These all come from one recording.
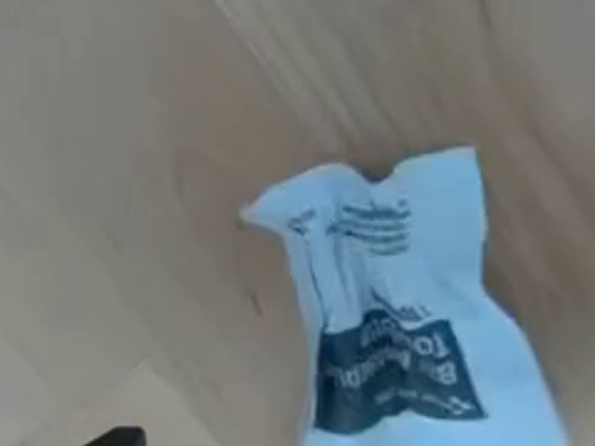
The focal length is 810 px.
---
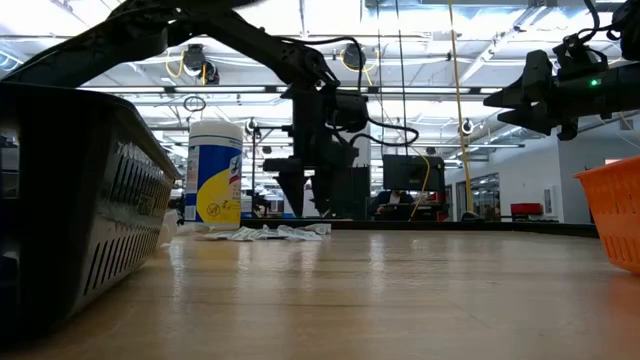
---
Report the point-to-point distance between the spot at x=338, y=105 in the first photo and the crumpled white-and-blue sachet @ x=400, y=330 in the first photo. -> 3.5cm
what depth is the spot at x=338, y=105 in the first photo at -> 12.0cm
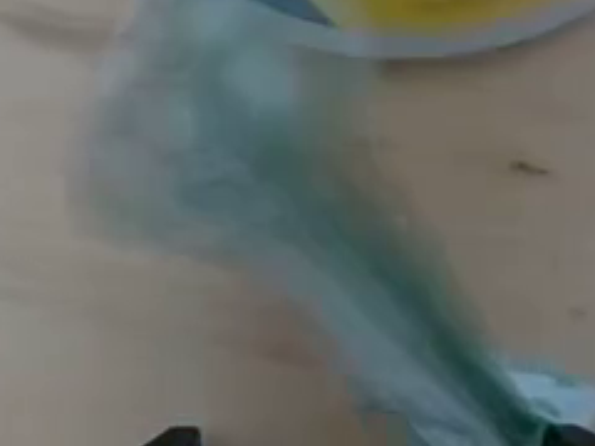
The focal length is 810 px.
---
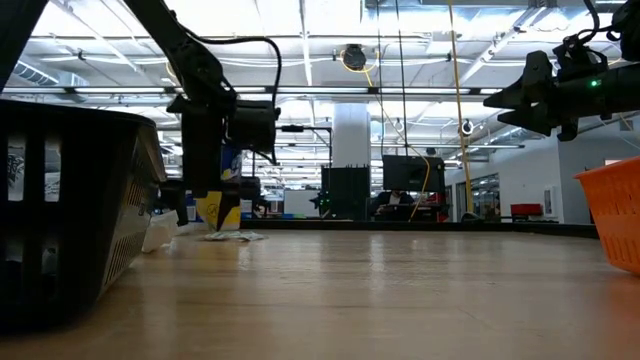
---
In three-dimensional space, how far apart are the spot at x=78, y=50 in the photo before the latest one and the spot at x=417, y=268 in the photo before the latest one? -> 6.1cm
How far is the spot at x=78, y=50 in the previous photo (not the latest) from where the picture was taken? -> 12.5cm
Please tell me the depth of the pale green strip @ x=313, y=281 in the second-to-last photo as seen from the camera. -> 11.5cm
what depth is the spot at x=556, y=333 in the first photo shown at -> 12.5cm
